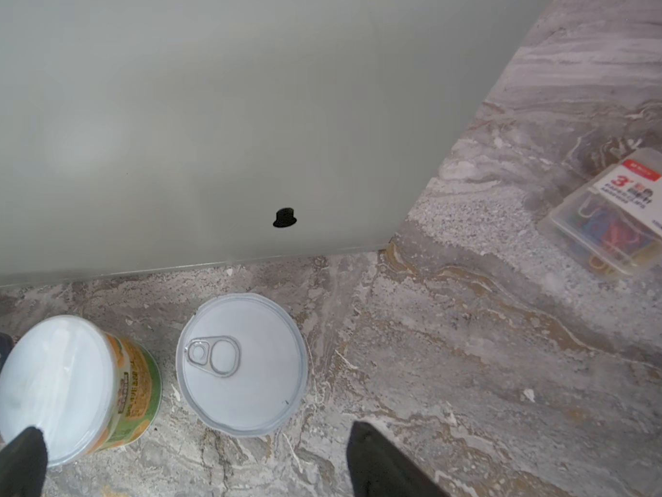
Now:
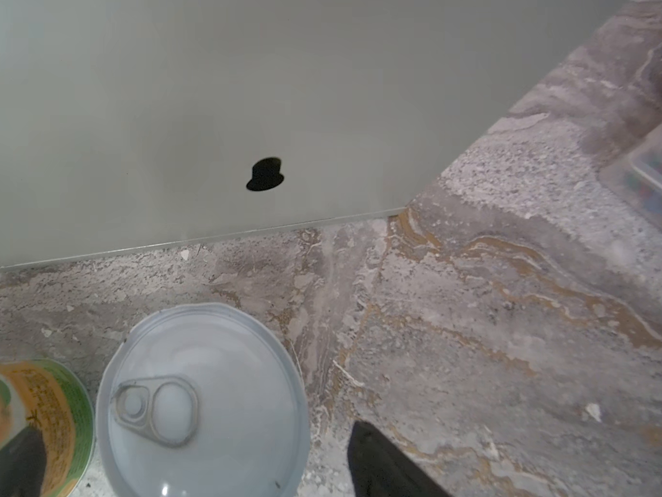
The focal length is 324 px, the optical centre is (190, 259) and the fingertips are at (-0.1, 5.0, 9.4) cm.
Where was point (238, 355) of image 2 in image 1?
[267, 326]
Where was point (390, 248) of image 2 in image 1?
[379, 272]
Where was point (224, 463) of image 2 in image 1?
[253, 388]
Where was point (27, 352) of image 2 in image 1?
[115, 335]
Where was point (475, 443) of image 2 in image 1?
[439, 413]
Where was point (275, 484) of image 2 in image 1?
[285, 402]
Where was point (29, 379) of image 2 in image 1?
[127, 342]
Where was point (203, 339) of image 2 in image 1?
[245, 315]
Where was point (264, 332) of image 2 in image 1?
[285, 315]
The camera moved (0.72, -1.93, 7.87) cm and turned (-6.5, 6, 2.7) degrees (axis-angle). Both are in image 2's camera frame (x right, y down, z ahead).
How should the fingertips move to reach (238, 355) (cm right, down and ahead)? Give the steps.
Match in image 1: (267, 326)
Lens distortion: small
With the camera's turn undone = (267, 326) rotated by (6.5, -6, -2.7) degrees = (233, 285)
Disparity in y = 285 - 355 = -70 px
Pixels from centre = 285 - 259 = 26 px
Depth = (focal length × move down - pixels from centre × move ahead) / disparity = (324 × (-1.93) - 26 × 7.87) / (-70) = (-625.32 - 204.62) / (-70) = -829.94 / (-70) = 11.9 cm
Right of the camera ≈ 1.8 cm
Down from the camera ≈ 3.3 cm
From the fingertips = (right, down, depth) - fingertips = (1.8, 3.3, 11.9) - (-0.1, 5.0, 9.4) = (1.9, -1.7, 2.5) cm
Between the fingers? no
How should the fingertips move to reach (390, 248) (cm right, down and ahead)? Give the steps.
Match in image 1: (379, 272)
Lens distortion: small
With the camera's turn undone = (379, 272) rotated by (6.5, -6, -2.7) degrees = (336, 228)
Disparity in x = 336 - 390 = -54 px
Pixels from centre = 336 - 190 = 146 px
Depth = (focal length × move right - pixels from centre × move ahead) / disparity = (324 × 0.72 - 146 × 7.87) / (-54) = (233.28 - 1149.02) / (-54) = -915.74 / (-54) = 17.0 cm
Right of the camera = (x - centre x) × depth / focal length = (390 - 190) × 17.0 / 324 = 10.5 cm
Down from the camera = (y - centre y) × depth / focal length = (248 - 259) × 17.0 / 324 = -0.6 cm
From the fingertips = (right, down, depth) - fingertips = (10.5, -0.6, 17.0) - (-0.1, 5.0, 9.4) = (10.6, -5.6, 7.6) cm
Between the fingers? no
